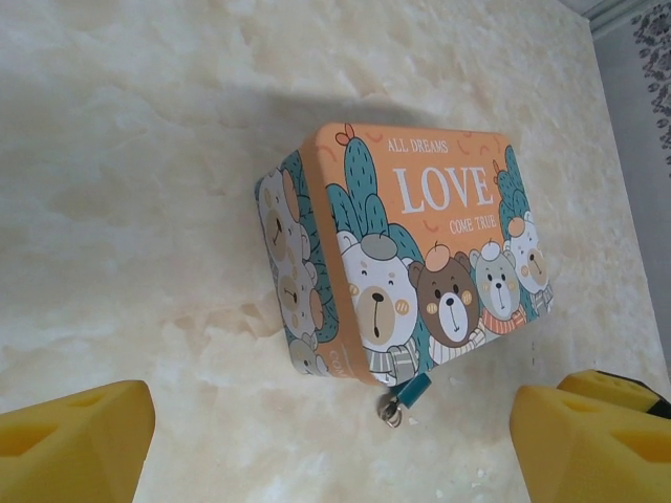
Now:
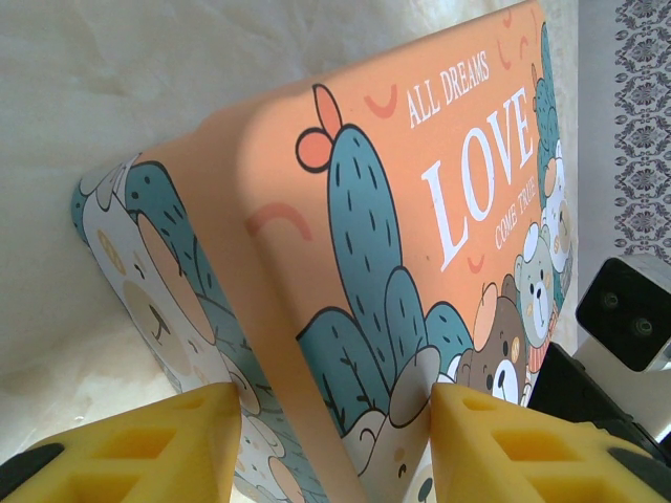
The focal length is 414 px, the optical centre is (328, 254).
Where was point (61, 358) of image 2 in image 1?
[197, 315]
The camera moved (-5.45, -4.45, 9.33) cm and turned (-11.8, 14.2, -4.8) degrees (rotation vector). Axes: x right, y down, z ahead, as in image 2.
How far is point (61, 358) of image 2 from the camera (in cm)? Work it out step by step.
Same point in image 1: (197, 315)
Lens distortion: small
Without the rotation = (197, 315) rotated by (11.8, -14.2, 4.8) degrees = (71, 214)
Disparity in y = 214 - 358 = -144 px
Pixels from centre = 214 - 254 = -40 px
Depth = (focal length × move down - pixels from centre × move ahead) / disparity = (414 × (-4.45) - (-40) × 9.33) / (-144) = (-1842.3 - (-373.2)) / (-144) = -1469.1 / (-144) = 10.2 cm
